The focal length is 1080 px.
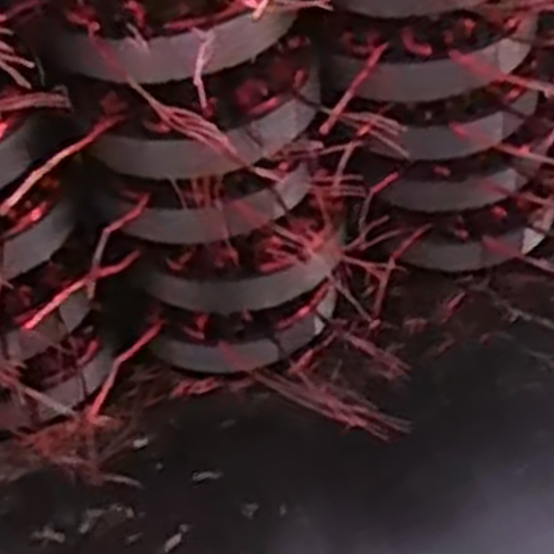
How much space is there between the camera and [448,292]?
1.509 feet

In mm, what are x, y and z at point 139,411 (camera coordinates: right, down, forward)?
(-54, 53, 422)

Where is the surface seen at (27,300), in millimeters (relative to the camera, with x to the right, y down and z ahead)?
(-90, 9, 391)

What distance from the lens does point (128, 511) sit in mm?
394

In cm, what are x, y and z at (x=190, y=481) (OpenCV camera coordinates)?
(-3.2, 7.6, 40.1)

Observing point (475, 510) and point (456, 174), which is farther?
point (456, 174)

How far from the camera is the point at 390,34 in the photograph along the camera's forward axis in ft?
1.234

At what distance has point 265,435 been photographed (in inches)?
16.35

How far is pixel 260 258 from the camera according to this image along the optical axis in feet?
1.311

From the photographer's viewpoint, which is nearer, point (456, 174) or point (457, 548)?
point (457, 548)

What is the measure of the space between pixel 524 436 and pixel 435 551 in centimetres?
6.3

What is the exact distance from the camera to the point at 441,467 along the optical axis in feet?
1.321

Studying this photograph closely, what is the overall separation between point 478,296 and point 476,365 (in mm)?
37

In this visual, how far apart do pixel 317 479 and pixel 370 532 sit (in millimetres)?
29

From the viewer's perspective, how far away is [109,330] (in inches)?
17.00

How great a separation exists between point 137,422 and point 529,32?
203mm

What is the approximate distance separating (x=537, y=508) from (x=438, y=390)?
6.1 centimetres

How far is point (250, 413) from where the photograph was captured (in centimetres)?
42.2

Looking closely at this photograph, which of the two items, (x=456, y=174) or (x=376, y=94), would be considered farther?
(x=456, y=174)

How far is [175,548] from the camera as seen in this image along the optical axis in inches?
15.01

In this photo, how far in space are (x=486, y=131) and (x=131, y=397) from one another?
0.172 meters
